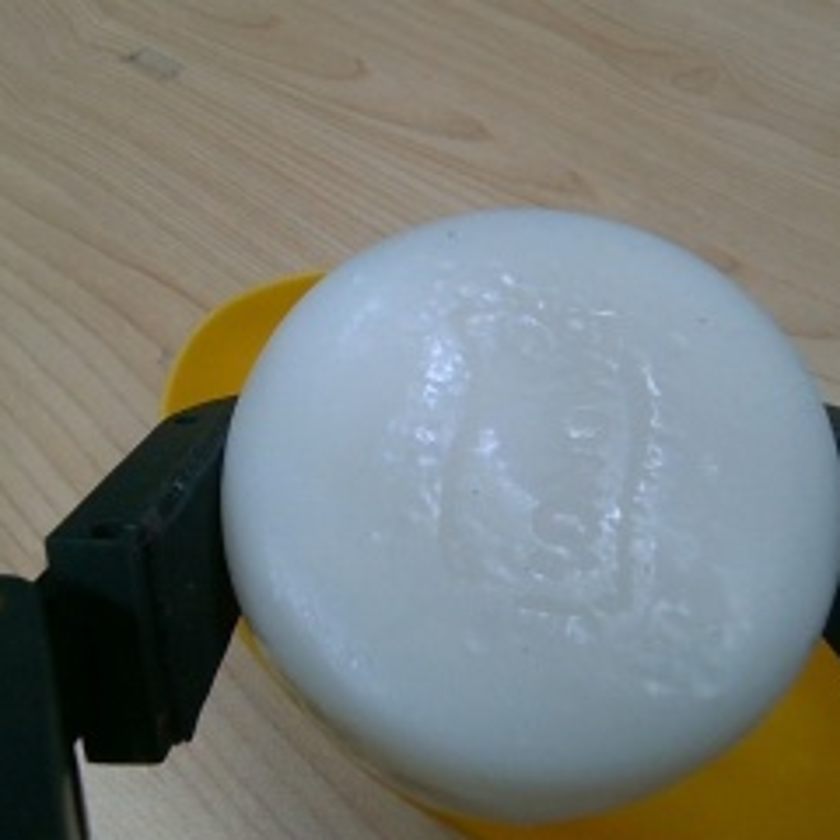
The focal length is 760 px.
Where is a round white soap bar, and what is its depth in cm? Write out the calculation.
Position in the image: (537, 488)
Edges: (315, 290), (748, 723)
Size in the image = sqrt((748 - 315)**2 + (723 - 290)**2) = 612 px
True size ~ 6.2 cm
Distance from the camera = focal length * true size / size in the image = 760 * 6.2 / 612 = 7.7 cm
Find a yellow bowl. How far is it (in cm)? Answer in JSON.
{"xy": [820, 778], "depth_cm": 9.9}
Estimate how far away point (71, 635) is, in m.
0.068
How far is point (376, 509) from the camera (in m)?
0.073
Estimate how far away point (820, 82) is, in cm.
23.0
